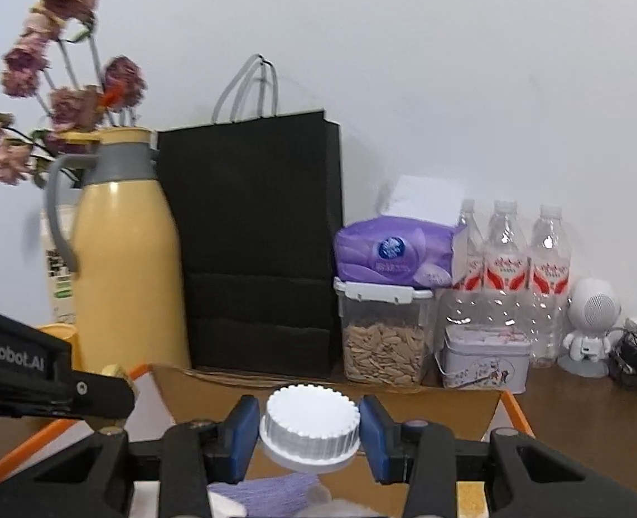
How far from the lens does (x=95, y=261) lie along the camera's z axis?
401 millimetres

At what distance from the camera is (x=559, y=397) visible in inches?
16.69

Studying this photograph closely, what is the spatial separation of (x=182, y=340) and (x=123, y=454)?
423mm

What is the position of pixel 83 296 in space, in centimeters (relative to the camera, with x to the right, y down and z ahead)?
(-26.3, 3.5, 41.0)

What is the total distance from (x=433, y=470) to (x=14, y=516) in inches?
3.04

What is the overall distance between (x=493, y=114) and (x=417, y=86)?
115mm

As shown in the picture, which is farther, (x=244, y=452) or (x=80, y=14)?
(x=80, y=14)

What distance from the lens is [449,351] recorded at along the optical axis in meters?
0.461

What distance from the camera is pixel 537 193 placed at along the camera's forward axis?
1.741ft

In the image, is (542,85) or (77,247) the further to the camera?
(542,85)

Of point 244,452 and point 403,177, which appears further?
point 403,177

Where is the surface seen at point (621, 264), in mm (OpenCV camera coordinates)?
(462, -7, 510)

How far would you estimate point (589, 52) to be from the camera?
477 mm

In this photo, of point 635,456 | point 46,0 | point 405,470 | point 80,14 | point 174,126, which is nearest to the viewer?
point 405,470

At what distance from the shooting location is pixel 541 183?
52.8 cm

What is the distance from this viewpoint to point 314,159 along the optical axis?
47.9cm

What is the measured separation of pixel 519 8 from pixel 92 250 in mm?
667

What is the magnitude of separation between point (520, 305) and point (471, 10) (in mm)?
437

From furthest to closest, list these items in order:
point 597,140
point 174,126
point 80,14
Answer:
point 174,126, point 597,140, point 80,14

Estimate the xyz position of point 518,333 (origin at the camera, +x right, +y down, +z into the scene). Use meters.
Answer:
(0.251, 0.087, 0.470)

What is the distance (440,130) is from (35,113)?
31.82 inches

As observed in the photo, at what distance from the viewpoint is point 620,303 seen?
0.517m

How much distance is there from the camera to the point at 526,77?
510 mm
